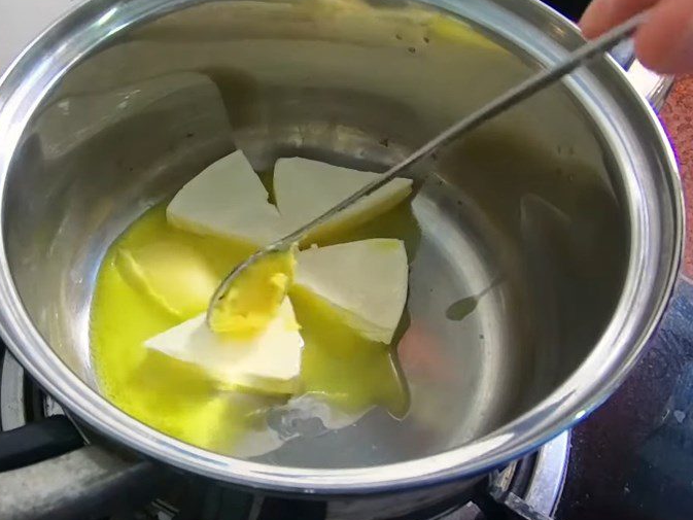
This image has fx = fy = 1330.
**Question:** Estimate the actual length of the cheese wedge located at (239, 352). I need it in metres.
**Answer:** 0.049 m

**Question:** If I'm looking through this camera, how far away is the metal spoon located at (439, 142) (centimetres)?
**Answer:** 38.3 cm

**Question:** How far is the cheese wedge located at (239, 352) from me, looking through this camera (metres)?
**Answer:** 0.417 m

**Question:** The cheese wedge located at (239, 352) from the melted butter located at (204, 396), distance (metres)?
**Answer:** 0.018 m

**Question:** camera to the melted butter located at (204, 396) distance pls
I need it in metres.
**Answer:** 0.420 m

